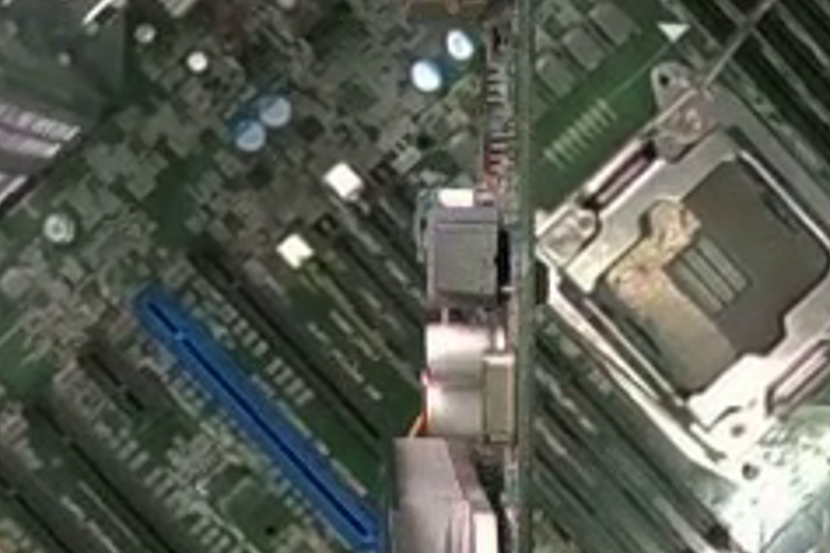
<question>Which direction, left or right, would a camera pan that heads away from the processor socket?
A) left B) right</question>
<answer>A) left</answer>
<question>If the photo were rotated 180 degrees, which side would the processor socket end up on, left or right?
A) right B) left</question>
<answer>B) left</answer>
